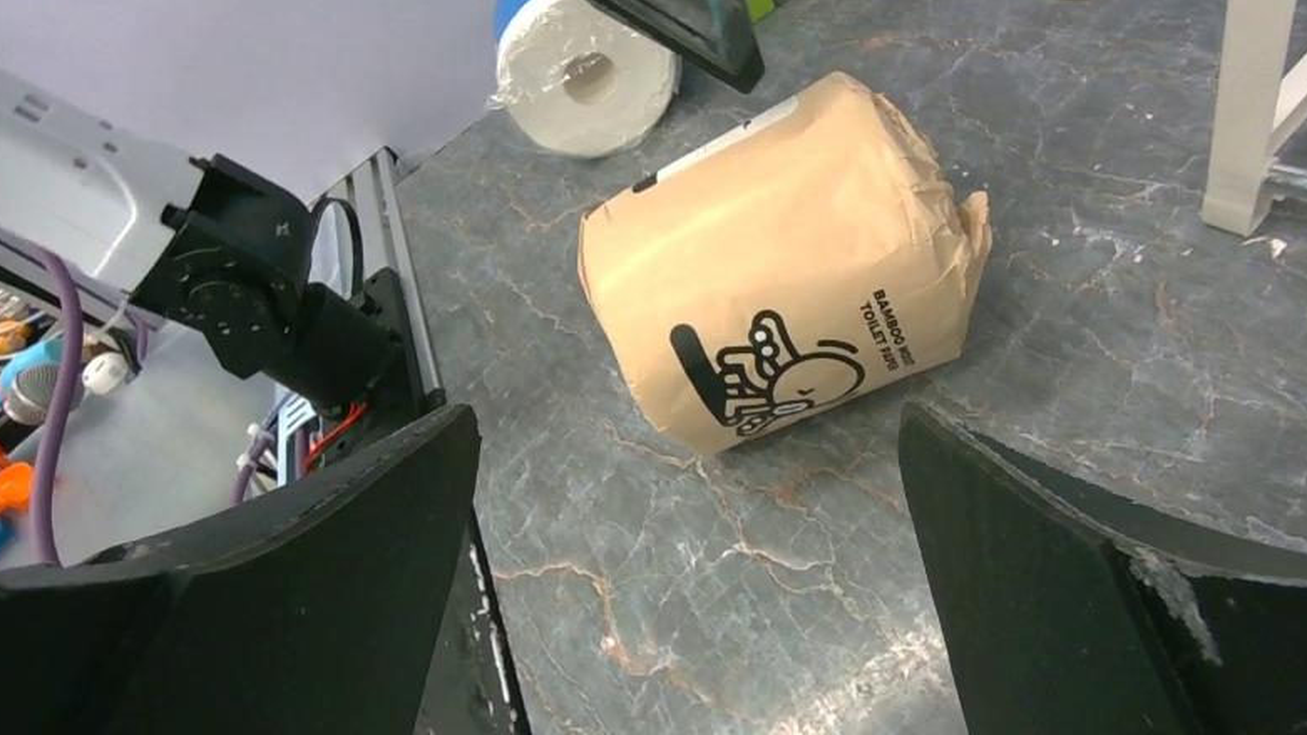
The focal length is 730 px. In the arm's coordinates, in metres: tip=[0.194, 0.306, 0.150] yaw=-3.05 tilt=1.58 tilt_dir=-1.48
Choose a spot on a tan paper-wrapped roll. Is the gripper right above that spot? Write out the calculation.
Tan paper-wrapped roll: pixel (784, 258)
Going straight down, the gripper lands at: (867, 624)
Gap right in the picture: about 0.010 m (measured in the arm's xy plane; from this camera angle, the point appears left of the landing spot)
Gap up in the picture: about 0.089 m
Picture right, in the arm's axes = (cos(yaw), sin(yaw)) = (cos(-3.05), sin(-3.05)) = (-0.996, -0.091)
Picture up, in the arm's axes = (-sin(yaw), cos(yaw)) = (0.091, -0.996)
Move = gap right * picture right + gap up * picture up = 0.010 * (-0.996, -0.091) + 0.089 * (0.091, -0.996) = (-0.002, -0.090) m
Goal = tip + move = (0.194, 0.306) + (-0.002, -0.090) = (0.192, 0.216) m
Distance to move = sqrt((-0.002)^2 + (-0.090)^2) = 0.090 m
Lined up (within 0.02 m)? 0.090 >= 0.02, so no
